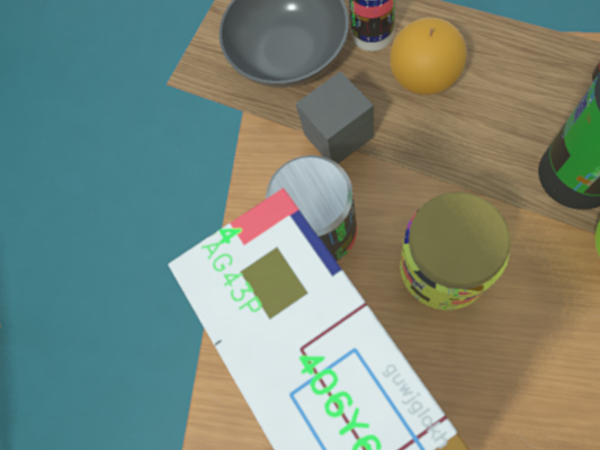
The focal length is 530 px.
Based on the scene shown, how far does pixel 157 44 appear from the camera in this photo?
1.530m

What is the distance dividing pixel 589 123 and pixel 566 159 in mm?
59

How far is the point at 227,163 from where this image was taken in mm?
1385

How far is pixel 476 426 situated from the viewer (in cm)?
47.8

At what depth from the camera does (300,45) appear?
0.615m

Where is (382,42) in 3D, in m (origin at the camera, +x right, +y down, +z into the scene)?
(0.092, -0.205, 0.592)

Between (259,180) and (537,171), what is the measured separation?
0.940ft

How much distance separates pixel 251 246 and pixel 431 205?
0.232 m

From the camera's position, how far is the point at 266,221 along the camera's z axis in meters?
0.241

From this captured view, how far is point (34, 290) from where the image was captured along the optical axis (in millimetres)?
1354

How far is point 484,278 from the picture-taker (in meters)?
0.407

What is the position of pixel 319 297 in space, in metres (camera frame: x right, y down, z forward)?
(0.008, 0.031, 0.227)

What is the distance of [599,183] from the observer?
1.500 ft

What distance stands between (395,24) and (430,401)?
505 mm

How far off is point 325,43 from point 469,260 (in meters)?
0.322

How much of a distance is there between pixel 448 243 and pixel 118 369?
3.460 ft

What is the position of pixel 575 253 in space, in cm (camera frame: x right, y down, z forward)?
(26.3, 2.7, 50.9)

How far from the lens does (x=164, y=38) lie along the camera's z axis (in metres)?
1.532
